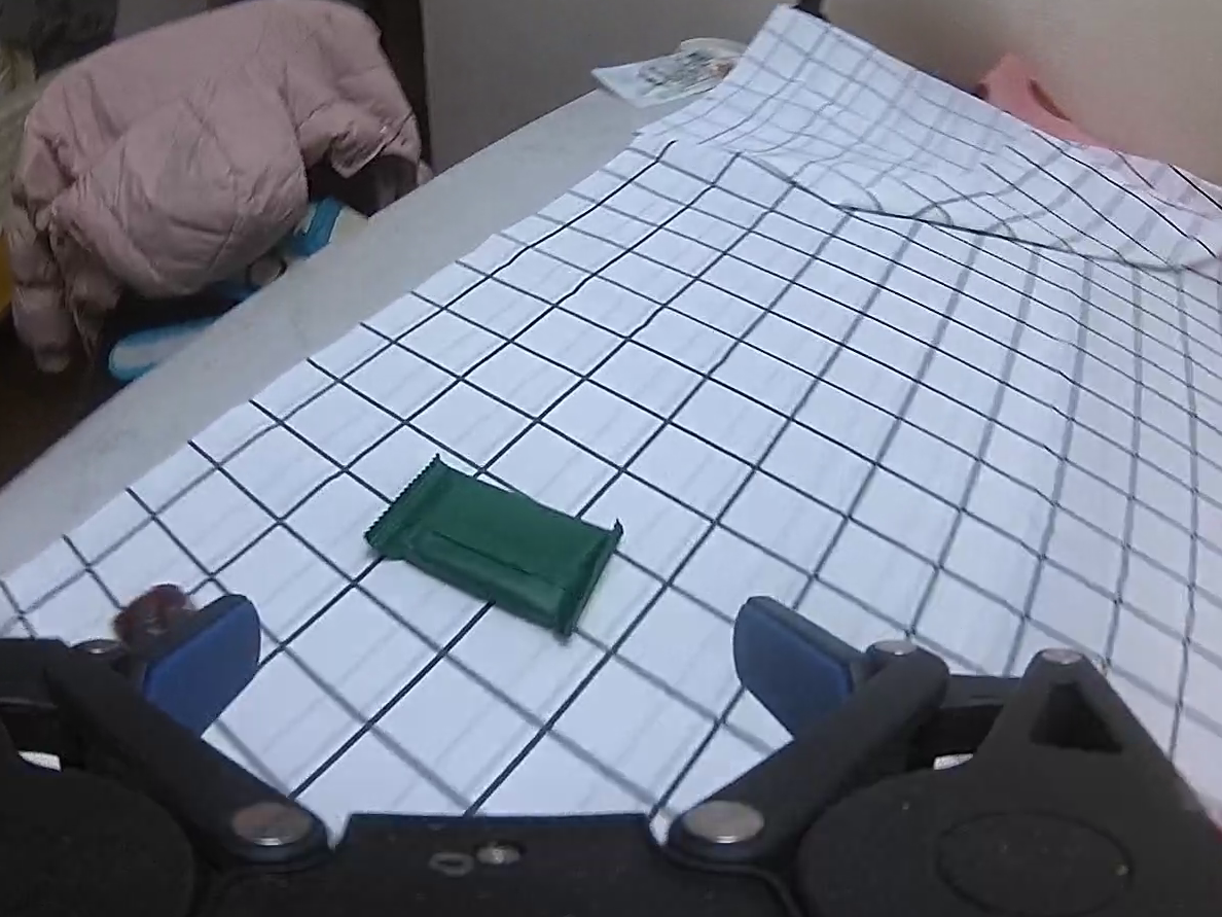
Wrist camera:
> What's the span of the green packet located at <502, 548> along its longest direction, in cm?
My estimate is 8.7 centimetres.
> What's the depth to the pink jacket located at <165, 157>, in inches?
It's about 31.6 inches away.
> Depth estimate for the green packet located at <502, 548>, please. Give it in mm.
I'd estimate 293 millimetres.
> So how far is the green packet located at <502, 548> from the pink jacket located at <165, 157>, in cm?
The distance is about 74.0 centimetres.
